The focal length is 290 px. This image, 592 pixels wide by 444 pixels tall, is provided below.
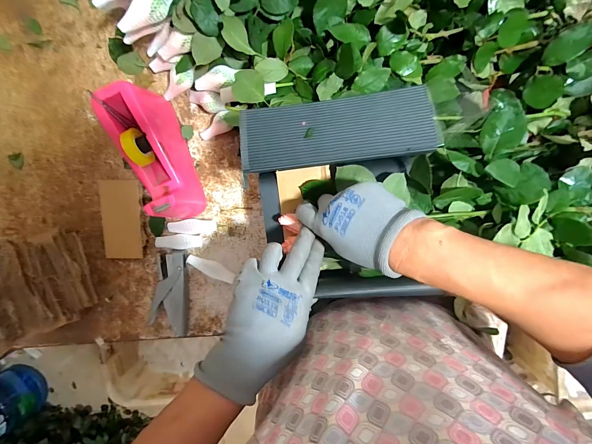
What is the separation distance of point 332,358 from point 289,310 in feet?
0.203

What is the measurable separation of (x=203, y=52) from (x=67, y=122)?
11.67 inches

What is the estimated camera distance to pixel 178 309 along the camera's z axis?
50.7 centimetres

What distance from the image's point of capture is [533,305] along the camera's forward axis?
9.63 inches

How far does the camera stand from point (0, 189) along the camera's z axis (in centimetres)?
51.8

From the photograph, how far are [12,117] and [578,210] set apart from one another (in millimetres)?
881

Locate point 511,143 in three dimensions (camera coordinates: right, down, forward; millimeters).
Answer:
(257, -93, 367)

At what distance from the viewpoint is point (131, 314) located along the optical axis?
0.538 m

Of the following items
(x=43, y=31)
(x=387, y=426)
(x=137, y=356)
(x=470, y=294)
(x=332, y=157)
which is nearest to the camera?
(x=387, y=426)

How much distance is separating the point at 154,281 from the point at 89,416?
4.553ft

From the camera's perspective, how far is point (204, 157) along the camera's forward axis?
1.644ft

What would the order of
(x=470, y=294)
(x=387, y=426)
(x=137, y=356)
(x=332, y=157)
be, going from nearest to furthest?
(x=387, y=426), (x=470, y=294), (x=332, y=157), (x=137, y=356)

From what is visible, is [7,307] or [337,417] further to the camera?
[7,307]

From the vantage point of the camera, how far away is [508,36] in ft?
1.290

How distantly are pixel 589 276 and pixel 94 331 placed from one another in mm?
701

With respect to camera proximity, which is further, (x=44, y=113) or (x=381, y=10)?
(x=44, y=113)

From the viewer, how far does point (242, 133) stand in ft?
1.112

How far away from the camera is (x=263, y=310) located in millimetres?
299

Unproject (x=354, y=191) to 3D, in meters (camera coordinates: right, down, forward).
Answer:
(0.061, -0.032, 0.318)

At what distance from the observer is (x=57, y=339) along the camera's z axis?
526mm

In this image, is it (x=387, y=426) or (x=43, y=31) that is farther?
(x=43, y=31)

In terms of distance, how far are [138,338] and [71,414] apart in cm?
135.3

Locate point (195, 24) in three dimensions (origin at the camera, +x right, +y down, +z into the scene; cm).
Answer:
(-13.1, -25.7, 38.4)
